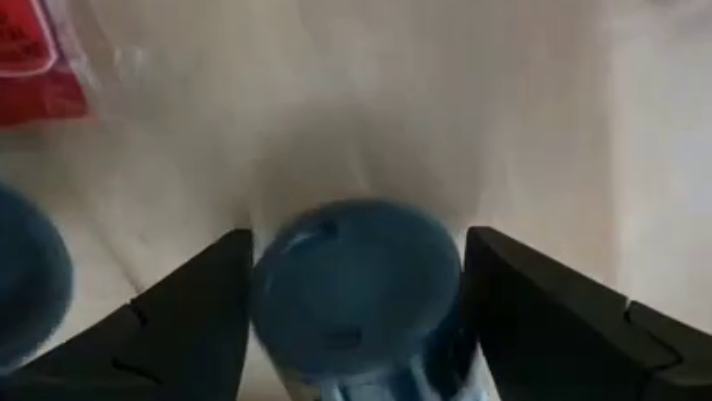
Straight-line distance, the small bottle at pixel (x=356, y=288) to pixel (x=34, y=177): 6.0 cm.
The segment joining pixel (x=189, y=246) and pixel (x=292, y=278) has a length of 3.2 cm.
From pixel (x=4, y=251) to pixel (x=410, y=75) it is 7.3 cm.
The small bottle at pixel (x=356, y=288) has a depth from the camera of 9.2 cm.
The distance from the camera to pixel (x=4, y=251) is 8.8 cm.
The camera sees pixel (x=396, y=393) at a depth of 9.0 cm.
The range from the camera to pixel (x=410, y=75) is 9.9 cm.
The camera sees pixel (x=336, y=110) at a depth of 10.1 cm.
